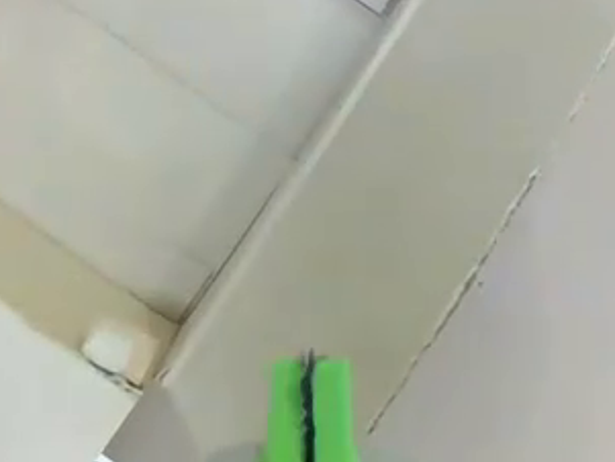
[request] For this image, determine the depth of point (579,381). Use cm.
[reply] 44.5 cm
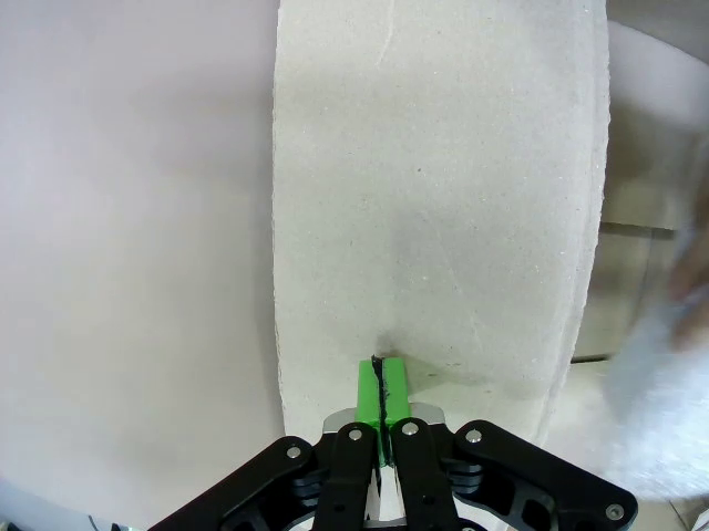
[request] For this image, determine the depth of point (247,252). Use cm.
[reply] 20.6 cm
